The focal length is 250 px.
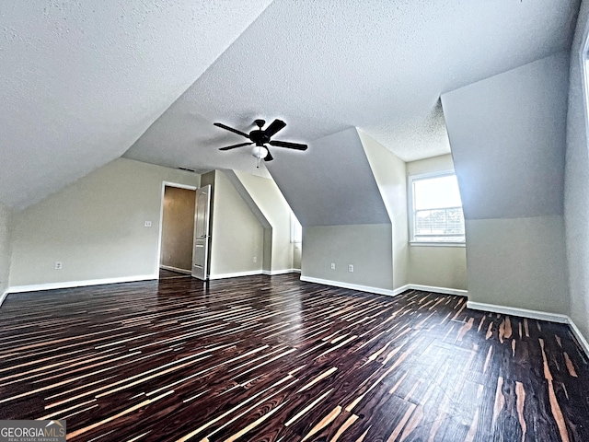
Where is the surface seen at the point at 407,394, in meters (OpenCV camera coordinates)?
(0.71, 1.09, 1.58)

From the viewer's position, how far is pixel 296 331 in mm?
2615

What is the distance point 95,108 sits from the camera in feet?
6.28

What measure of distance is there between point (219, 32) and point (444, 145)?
394 cm

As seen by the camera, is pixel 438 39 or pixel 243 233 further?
pixel 243 233

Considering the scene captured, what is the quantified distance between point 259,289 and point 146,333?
2408 mm

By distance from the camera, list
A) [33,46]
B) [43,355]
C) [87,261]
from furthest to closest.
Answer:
[87,261], [43,355], [33,46]

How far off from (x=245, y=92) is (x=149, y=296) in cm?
342

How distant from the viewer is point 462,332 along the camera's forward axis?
2.68 metres

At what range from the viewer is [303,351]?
85.2 inches

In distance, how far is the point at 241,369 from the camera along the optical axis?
1.84 metres

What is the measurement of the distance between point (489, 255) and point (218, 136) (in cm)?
439

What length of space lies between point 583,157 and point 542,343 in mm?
1738

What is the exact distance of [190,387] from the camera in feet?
5.29

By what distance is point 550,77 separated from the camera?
233 centimetres

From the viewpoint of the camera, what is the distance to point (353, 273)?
495 centimetres

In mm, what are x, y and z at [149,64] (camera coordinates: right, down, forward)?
(-957, -1030, 1665)

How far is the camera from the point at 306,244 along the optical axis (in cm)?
588

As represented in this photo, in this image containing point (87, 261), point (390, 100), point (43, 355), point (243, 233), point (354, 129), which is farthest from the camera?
point (243, 233)

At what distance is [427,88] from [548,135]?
1.35m

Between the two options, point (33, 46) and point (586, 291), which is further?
point (586, 291)

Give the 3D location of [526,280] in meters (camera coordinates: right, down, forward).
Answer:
(3.03, 0.77, 3.29)

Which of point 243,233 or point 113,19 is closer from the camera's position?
point 113,19
